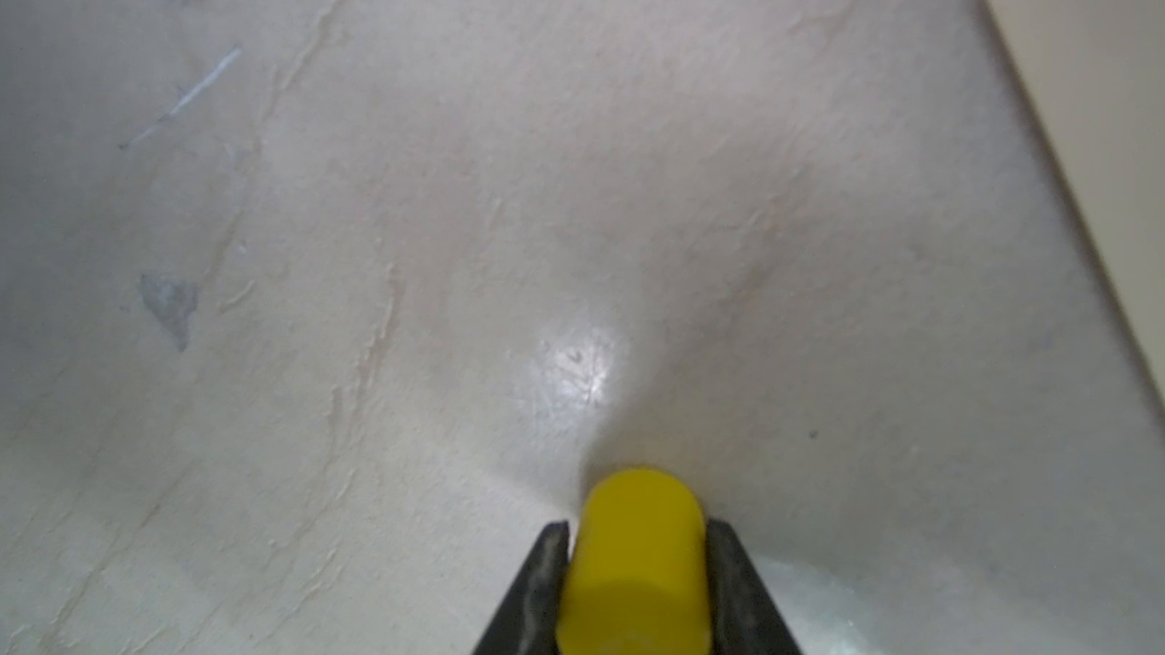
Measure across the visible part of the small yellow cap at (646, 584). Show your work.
Physical span ≈ 2.3 cm
Edge pixels: (565, 584), (706, 584)
Span in the image = 706 - 565 = 141 px
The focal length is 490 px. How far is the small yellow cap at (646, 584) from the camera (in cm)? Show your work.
Distance from the camera = focal length × physical span / span in the image = 490 × 2.3 / 141 = 8.0 cm
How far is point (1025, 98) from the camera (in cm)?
7.3
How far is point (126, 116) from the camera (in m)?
0.106
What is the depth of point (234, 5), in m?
0.095
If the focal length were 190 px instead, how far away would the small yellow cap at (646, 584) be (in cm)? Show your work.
Distance from the camera = focal length × physical span / span in the image = 190 × 2.3 / 141 = 3.1 cm
